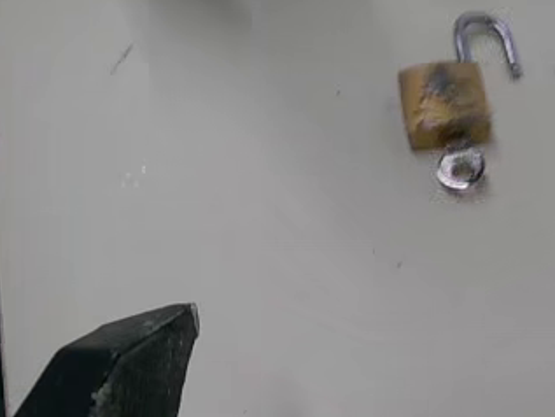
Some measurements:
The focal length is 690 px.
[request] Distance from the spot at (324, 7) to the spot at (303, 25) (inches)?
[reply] 0.4 in
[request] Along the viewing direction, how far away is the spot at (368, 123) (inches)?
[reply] 7.8 in
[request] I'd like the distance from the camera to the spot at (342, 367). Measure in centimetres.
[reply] 16.0 cm
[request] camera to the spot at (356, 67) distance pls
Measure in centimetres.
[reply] 20.8 cm
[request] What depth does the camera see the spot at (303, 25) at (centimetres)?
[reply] 21.9 cm
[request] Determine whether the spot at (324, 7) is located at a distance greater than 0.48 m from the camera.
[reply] nope
